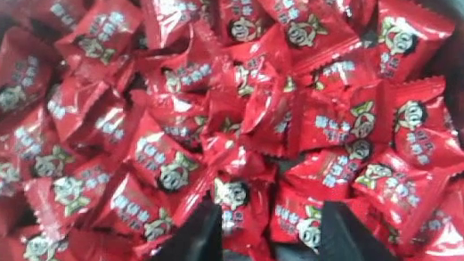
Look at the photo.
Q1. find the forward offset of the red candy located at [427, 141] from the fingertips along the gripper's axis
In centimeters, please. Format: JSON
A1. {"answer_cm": 4.9}

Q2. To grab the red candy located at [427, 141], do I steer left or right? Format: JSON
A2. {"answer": "right"}

